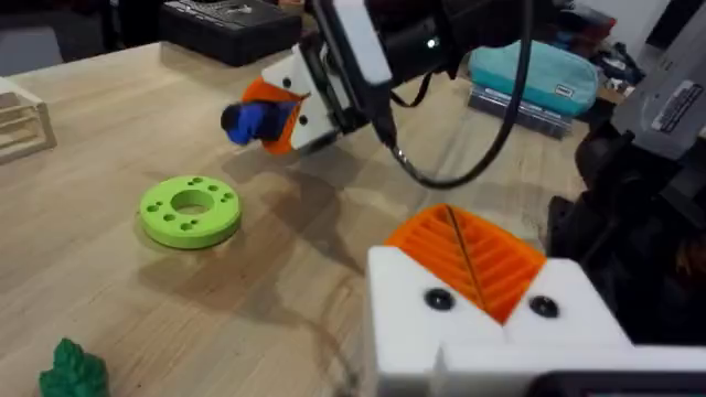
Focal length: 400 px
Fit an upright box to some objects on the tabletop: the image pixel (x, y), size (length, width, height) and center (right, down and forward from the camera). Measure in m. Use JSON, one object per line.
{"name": "green ring with holes", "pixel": [162, 217], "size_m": [0.084, 0.083, 0.021], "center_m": [-0.152, 0.015, 0.378]}

